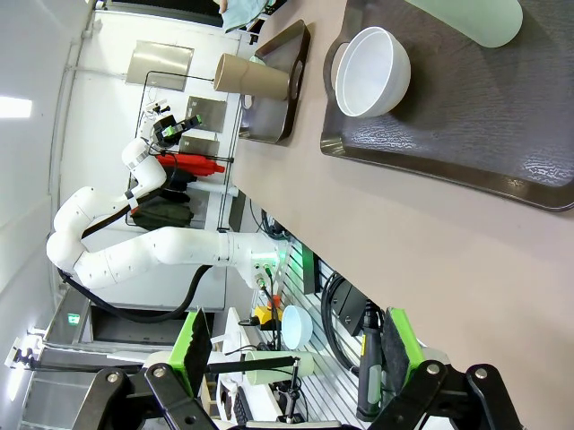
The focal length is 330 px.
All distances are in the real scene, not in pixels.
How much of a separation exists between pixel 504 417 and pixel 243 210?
413.0 cm

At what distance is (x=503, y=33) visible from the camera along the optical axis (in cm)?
20.2

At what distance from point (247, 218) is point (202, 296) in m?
1.44

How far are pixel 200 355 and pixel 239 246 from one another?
0.86m

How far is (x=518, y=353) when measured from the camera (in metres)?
0.20

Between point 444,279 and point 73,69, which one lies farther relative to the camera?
point 73,69

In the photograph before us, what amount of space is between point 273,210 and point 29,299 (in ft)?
11.55

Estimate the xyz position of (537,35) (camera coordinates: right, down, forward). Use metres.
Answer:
(0.209, -0.159, 0.183)

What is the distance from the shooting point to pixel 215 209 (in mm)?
4494

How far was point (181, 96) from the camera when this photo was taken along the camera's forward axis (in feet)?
12.31

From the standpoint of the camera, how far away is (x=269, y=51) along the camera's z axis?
2.826ft

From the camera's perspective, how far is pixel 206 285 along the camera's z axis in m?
4.50

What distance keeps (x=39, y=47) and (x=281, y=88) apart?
3.06 m

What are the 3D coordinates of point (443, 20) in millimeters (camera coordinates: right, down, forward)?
(128, -171, 215)

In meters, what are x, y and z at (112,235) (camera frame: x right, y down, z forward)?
(-2.394, 0.167, 3.914)

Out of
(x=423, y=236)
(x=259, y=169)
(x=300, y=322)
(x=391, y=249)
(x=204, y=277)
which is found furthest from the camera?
(x=204, y=277)

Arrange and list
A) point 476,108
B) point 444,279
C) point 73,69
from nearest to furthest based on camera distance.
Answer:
point 476,108, point 444,279, point 73,69

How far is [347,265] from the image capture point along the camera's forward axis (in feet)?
1.45

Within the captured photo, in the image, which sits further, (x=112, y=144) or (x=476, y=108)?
(x=112, y=144)

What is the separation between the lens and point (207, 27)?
3.62 meters

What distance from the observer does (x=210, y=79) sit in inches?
151.43

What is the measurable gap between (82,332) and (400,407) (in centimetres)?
442.8

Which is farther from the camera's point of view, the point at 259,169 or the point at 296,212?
the point at 259,169
